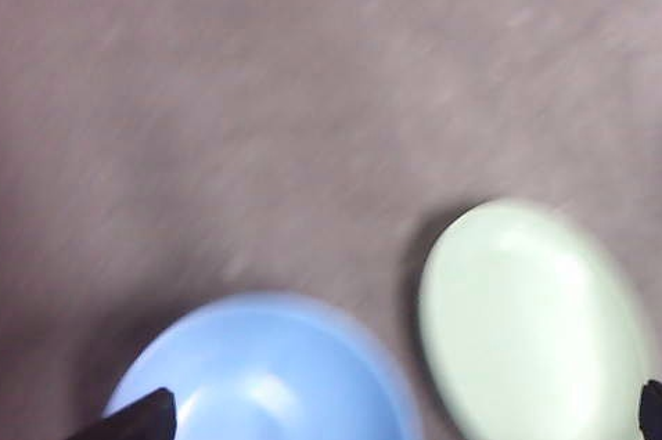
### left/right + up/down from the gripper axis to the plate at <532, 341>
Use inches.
3.3 to the right, 5.6 down

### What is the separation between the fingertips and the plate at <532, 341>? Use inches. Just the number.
12.9

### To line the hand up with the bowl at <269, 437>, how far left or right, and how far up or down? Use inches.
2.8 to the left, 5.1 down

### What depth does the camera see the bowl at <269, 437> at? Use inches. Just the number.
12.5

